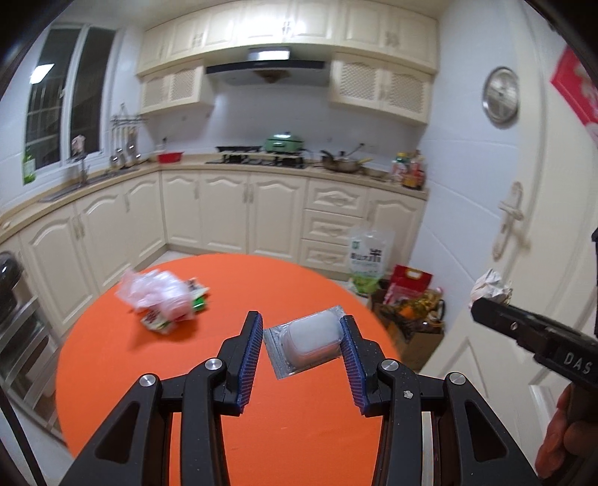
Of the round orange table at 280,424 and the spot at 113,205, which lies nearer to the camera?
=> the round orange table at 280,424
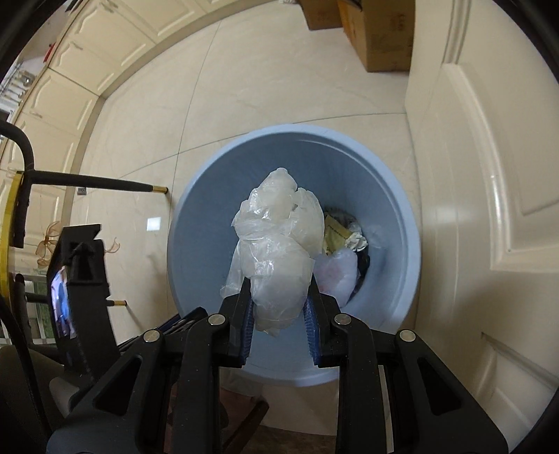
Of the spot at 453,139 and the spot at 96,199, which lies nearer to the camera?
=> the spot at 453,139
